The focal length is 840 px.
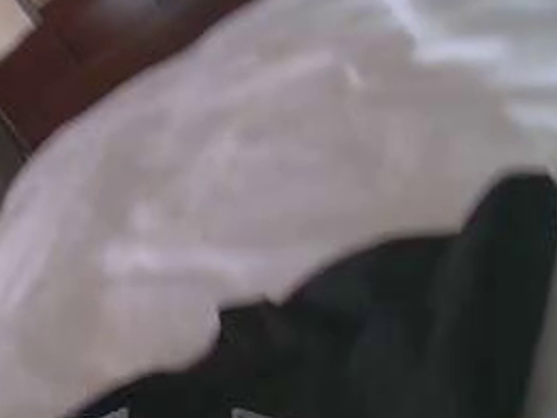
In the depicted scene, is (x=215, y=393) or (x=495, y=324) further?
(x=215, y=393)

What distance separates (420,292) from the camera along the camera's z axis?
0.345m

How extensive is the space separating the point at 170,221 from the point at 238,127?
6.15 inches

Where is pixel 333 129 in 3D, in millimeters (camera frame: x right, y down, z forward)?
(35, -53, 583)

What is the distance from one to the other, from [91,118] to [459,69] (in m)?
1.055

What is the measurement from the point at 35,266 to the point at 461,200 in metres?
0.460

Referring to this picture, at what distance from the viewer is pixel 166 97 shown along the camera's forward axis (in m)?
1.150

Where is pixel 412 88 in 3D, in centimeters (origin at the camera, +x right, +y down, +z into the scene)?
(8.5, -7.7, 57.2)

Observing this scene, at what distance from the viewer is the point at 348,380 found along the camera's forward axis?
0.331 meters

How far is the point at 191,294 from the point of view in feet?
1.646

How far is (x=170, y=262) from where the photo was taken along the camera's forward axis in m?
0.558

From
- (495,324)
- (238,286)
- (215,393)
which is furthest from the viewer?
(238,286)

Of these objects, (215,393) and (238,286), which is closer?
(215,393)

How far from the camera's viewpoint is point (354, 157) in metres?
0.530

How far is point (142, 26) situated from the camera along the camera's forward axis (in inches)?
118.58

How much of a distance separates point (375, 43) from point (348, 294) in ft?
1.250

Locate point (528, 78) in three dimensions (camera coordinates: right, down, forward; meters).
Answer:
(0.134, -0.071, 0.491)

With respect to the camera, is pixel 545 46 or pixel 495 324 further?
pixel 545 46

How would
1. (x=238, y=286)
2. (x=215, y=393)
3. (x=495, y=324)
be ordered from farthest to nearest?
(x=238, y=286) → (x=215, y=393) → (x=495, y=324)

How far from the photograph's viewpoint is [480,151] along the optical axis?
1.505ft

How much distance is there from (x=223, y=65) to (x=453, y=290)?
2.518ft

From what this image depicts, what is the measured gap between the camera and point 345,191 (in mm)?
501

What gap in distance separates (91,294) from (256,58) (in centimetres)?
45.2
